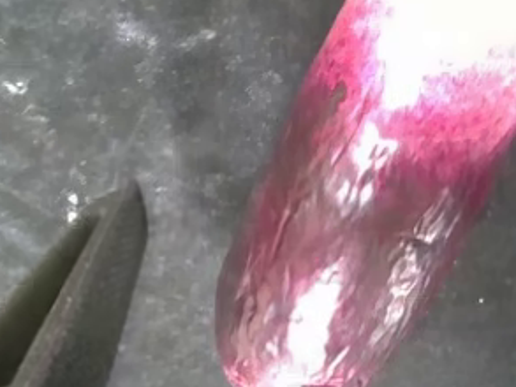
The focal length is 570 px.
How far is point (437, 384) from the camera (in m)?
0.18
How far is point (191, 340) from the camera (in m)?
0.18
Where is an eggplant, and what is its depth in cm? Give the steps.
Location: (388, 183)
Opposite edges: (298, 95), (487, 189)
Size in the image = √((487 - 298)² + (189 - 95)²) = 211 px
Actual size ≈ 3.8 cm
Depth = focal length × actual size / size in the image = 570 × 3.8 / 211 = 10.3 cm
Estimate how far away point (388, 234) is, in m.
0.10
